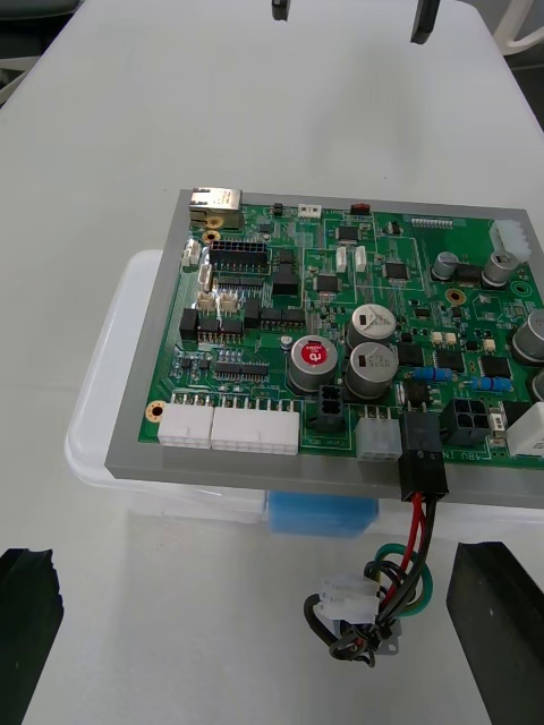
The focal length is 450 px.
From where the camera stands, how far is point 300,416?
0.568 feet

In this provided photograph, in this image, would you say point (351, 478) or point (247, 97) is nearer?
point (351, 478)

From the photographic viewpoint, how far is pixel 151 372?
18.3cm

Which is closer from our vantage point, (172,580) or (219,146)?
(172,580)

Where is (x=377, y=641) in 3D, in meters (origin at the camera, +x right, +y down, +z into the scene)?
(0.045, 0.115, 0.179)

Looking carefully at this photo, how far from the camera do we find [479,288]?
211 millimetres

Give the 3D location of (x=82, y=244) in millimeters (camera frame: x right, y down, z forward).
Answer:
(-186, -117, 444)

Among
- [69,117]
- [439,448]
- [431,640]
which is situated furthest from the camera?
[69,117]

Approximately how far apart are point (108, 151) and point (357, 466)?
1.719 feet

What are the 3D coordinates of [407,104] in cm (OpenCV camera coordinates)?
(19.0, -35.1, 60.3)

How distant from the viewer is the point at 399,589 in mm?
150

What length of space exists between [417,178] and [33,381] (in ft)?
1.496

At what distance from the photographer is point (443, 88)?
628 mm

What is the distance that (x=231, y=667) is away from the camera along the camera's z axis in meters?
0.255

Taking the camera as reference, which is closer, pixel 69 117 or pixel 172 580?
pixel 172 580

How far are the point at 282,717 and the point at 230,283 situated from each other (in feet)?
0.778

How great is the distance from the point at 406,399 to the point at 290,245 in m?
0.100

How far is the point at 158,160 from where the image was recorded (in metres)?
0.522

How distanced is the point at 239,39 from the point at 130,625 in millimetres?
813

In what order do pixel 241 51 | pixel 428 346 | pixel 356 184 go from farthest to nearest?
pixel 241 51, pixel 356 184, pixel 428 346

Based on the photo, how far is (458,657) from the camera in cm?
25.7

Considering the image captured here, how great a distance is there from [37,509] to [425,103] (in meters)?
0.664

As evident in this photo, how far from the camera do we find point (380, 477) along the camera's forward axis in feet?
0.525
